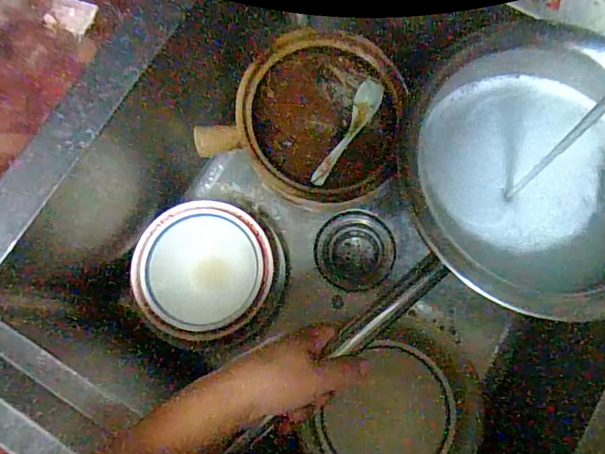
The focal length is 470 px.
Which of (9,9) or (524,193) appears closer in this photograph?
(524,193)

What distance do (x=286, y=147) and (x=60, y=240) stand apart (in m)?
0.295

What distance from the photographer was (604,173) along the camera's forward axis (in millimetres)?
437

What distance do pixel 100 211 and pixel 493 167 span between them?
0.412 metres

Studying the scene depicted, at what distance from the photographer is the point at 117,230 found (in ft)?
1.824

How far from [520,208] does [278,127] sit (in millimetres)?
330

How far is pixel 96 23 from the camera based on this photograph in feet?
1.788

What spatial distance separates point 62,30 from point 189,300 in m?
0.344

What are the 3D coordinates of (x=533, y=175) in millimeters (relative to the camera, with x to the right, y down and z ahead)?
(227, -51, 444)

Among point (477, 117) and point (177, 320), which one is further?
point (177, 320)

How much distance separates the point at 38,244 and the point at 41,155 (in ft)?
0.270

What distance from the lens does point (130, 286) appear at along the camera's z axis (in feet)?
1.870

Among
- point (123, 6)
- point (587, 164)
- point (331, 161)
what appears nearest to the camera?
point (587, 164)

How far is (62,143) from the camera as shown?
0.433 metres

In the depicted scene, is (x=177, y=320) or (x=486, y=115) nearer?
(x=486, y=115)

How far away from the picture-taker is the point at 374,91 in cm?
64.1

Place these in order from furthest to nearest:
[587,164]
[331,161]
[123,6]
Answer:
1. [331,161]
2. [123,6]
3. [587,164]

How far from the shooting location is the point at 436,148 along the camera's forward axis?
1.506 ft

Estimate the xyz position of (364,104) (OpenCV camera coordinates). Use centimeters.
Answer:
(8.6, -17.0, 64.0)

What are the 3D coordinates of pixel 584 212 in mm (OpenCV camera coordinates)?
(272, -14, 433)

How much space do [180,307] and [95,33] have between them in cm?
33.6

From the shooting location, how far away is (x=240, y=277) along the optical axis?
24.83 inches

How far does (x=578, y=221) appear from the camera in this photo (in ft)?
1.418
